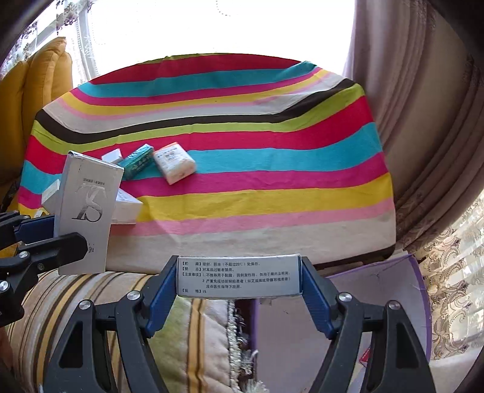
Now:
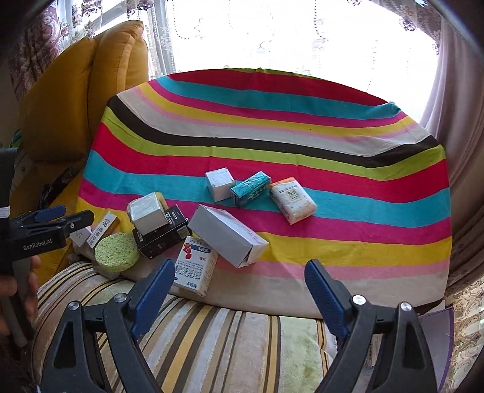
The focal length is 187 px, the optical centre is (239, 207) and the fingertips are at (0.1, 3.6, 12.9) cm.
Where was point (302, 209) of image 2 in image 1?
[177, 167]
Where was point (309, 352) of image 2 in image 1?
[173, 310]
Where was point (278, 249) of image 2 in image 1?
[156, 209]
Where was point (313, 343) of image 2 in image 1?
[182, 302]
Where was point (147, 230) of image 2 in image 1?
[54, 211]
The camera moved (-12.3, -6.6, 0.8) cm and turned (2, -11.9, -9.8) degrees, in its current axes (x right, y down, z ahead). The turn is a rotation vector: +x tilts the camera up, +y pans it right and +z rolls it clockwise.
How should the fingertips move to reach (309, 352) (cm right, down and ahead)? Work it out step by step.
Same point in image 1: (173, 310)
Lens distortion: too large to triangulate
Depth ≈ 14.6 cm
Right of the camera ≈ 7.6 cm
Down from the camera ≈ 15.7 cm
From the fingertips = (right, down, depth) - fingertips = (7.6, 15.7, 14.6) - (0.1, 3.6, 12.9) = (7.5, 12.1, 1.7) cm
If I closed now, would that point be between the fingertips? no
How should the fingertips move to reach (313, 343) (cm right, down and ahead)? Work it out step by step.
Same point in image 1: (182, 302)
Lens distortion: too large to triangulate
Depth ≈ 15.9 cm
Right of the camera ≈ 8.5 cm
Down from the camera ≈ 15.7 cm
From the fingertips = (right, down, depth) - fingertips = (8.5, 15.7, 15.9) - (0.1, 3.6, 12.9) = (8.4, 12.1, 3.0) cm
If I closed now, would that point be between the fingertips? no
